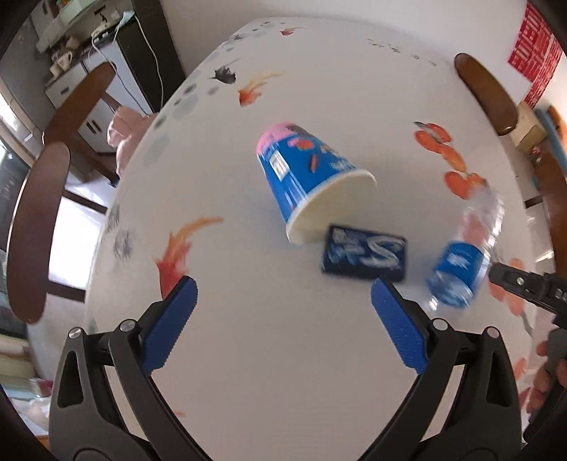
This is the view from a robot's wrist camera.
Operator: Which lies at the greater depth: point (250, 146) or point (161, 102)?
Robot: Point (161, 102) is deeper.
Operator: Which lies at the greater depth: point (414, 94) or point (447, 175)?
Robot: Point (414, 94) is deeper.
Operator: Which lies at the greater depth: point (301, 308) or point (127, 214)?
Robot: Point (127, 214) is deeper.
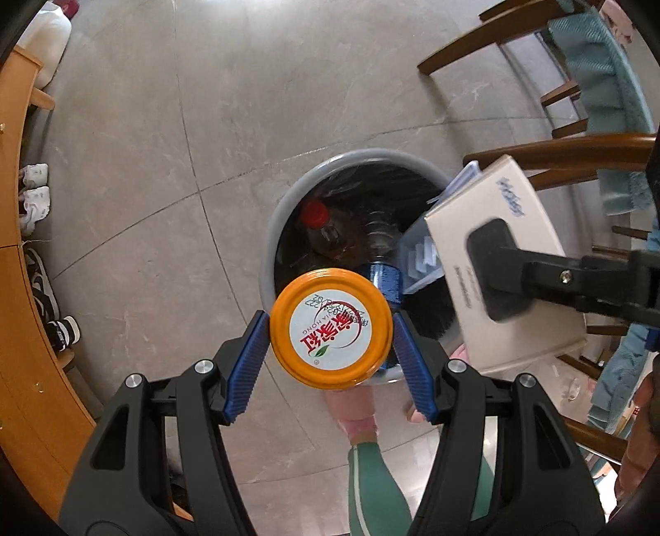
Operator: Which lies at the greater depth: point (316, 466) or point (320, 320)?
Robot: Point (316, 466) is deeper.
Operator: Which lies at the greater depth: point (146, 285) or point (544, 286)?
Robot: Point (146, 285) is deeper.
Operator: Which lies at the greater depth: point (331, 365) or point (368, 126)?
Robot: Point (368, 126) is deeper.
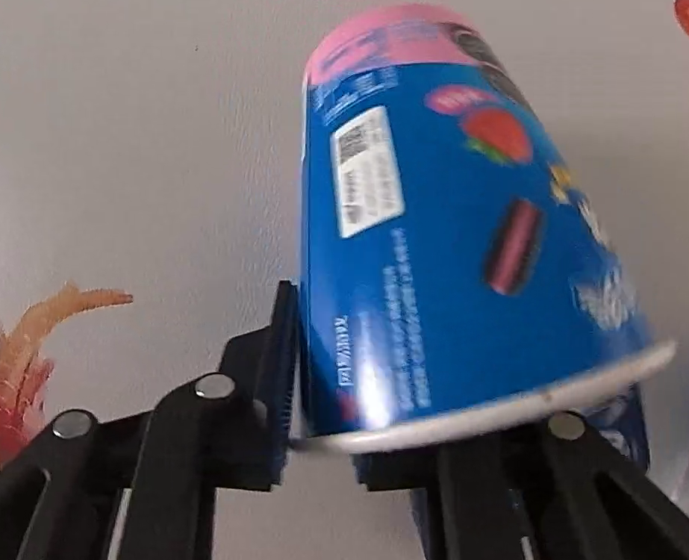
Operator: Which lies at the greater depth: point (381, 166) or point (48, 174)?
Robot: Point (48, 174) is deeper.
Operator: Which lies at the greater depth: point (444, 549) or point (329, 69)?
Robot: Point (329, 69) is deeper.
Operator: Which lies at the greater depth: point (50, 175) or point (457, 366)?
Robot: Point (50, 175) is deeper.
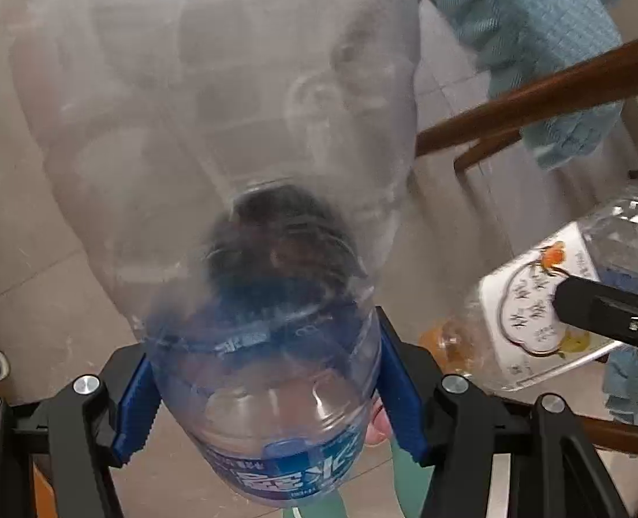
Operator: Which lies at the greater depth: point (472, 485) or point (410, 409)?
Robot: Point (410, 409) is deeper.
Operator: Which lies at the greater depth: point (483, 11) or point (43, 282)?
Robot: Point (43, 282) is deeper.
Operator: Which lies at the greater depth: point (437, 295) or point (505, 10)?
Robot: Point (437, 295) is deeper.
